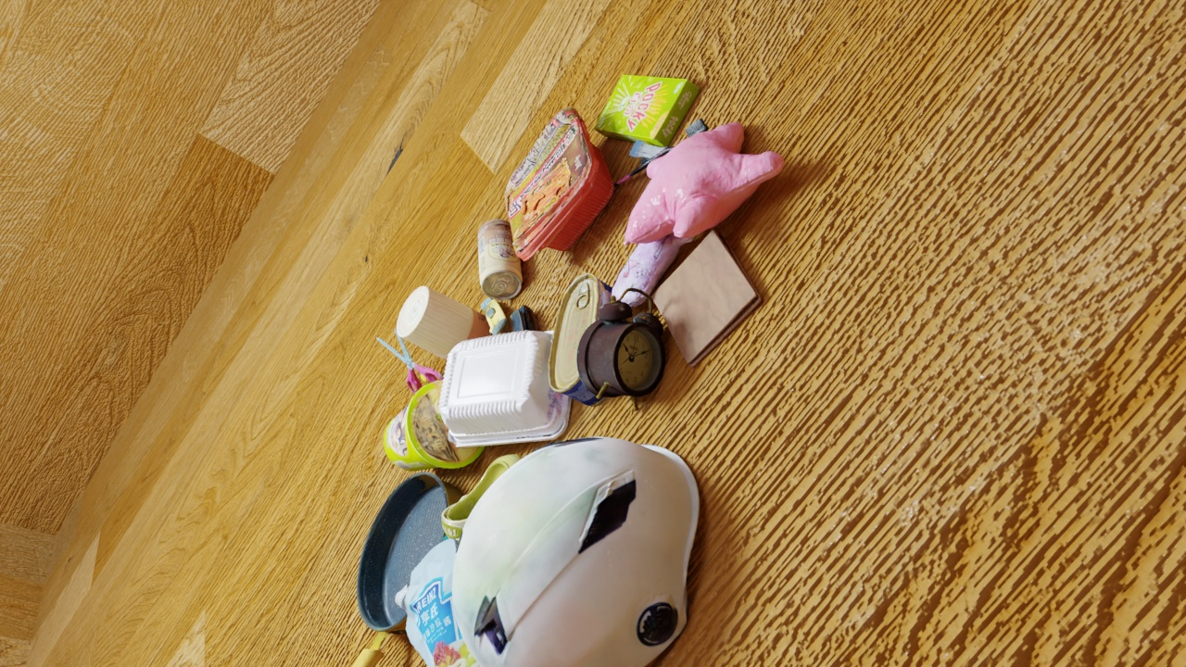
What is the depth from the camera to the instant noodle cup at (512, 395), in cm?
100.0
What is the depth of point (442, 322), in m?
1.16
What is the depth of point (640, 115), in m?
1.08
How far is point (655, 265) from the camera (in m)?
0.91
